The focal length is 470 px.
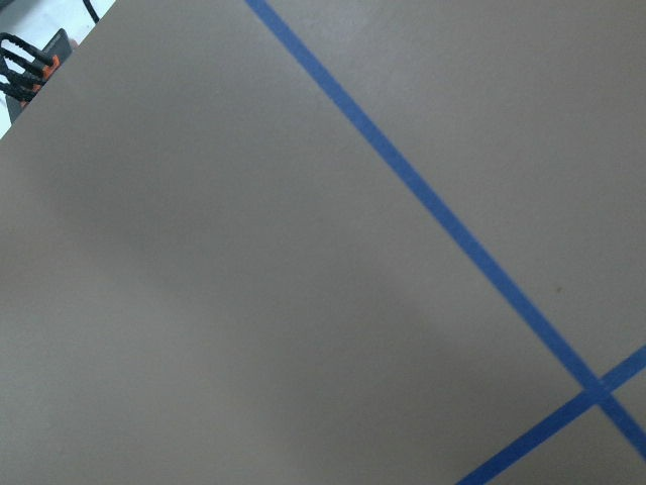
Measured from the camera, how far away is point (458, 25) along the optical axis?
11.34 inches

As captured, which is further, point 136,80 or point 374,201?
point 136,80

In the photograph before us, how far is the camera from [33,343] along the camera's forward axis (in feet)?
1.194

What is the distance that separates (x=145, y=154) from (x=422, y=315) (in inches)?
8.90

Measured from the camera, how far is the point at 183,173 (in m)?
0.333

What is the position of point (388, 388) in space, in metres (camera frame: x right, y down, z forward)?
(0.042, 0.095, 0.301)

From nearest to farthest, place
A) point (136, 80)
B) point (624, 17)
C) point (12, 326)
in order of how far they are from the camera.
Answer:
point (624, 17)
point (136, 80)
point (12, 326)

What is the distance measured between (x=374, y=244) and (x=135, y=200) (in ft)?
0.586

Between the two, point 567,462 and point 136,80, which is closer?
point 567,462

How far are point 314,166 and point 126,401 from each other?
22.2 centimetres

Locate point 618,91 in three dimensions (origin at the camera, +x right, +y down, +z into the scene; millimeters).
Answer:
(171, -87, 269)

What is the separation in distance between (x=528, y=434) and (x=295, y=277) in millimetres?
174

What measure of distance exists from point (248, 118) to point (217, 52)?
2.09 inches

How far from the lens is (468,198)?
289 mm

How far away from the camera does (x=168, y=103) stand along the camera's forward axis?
335mm

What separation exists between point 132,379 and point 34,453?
110mm

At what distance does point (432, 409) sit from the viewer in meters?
0.295

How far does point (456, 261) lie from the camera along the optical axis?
0.291 metres

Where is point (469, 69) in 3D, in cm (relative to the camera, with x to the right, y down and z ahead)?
(9.1, -10.6, 28.7)

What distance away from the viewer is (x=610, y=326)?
0.272 meters

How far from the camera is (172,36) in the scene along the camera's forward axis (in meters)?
0.333

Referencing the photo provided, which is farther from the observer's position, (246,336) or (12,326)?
(12,326)

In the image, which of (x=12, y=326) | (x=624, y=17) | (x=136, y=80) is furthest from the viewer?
(x=12, y=326)
